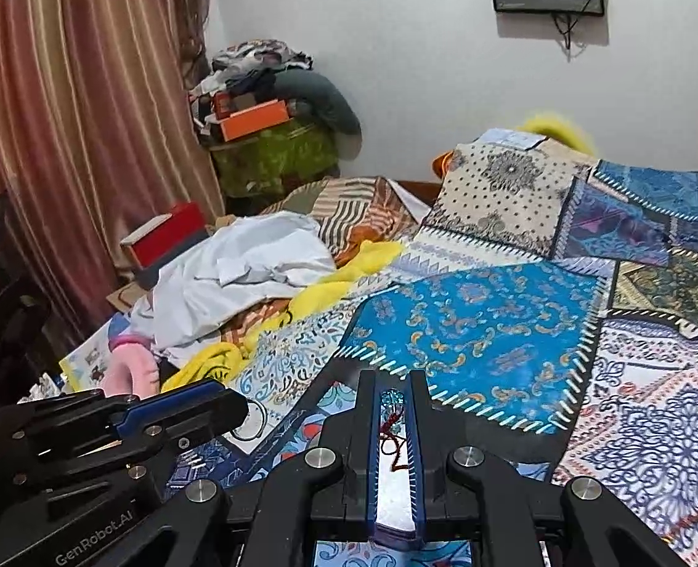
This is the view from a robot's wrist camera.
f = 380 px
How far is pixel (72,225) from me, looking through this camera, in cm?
130.4 cm
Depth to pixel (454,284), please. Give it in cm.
38.3 cm
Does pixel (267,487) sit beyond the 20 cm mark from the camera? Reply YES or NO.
NO
